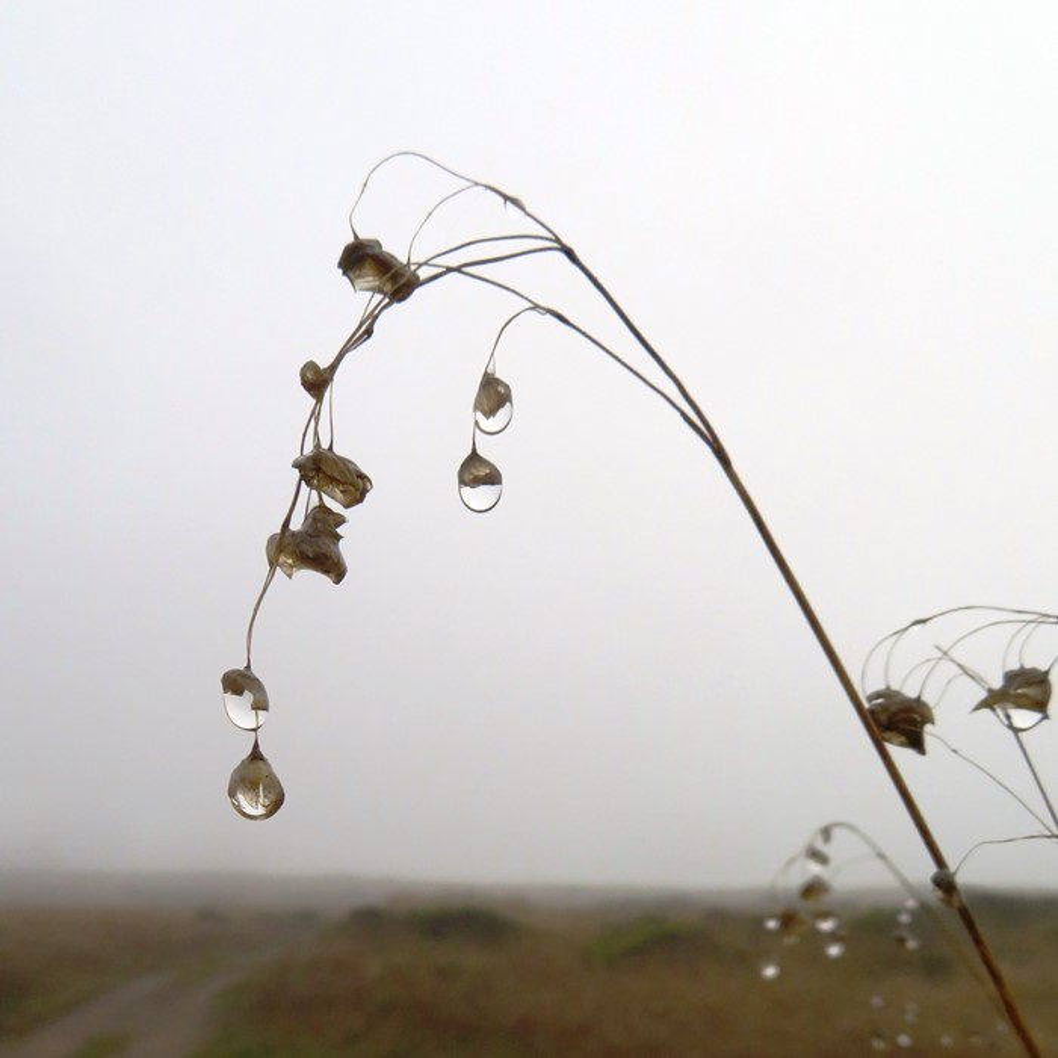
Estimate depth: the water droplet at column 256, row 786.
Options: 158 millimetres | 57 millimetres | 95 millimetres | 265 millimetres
95 millimetres
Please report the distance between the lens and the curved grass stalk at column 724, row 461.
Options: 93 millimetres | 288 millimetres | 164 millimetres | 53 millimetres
93 millimetres
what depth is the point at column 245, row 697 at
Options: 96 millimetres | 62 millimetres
96 millimetres
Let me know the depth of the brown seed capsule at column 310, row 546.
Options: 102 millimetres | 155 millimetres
102 millimetres
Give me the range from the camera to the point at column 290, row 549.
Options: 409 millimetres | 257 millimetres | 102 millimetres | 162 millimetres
102 millimetres
